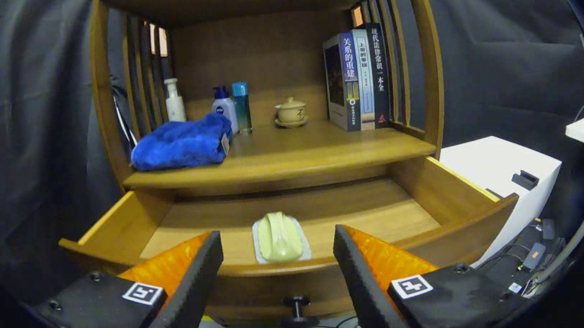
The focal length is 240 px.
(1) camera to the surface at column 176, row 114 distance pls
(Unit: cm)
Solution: 53.3 cm
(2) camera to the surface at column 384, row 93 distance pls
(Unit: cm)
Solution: 48.6 cm
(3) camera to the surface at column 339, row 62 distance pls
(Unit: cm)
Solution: 47.7 cm
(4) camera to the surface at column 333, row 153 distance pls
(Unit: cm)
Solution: 39.9 cm
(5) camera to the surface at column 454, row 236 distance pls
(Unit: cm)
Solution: 18.8 cm
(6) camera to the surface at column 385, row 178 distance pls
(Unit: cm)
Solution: 52.3 cm
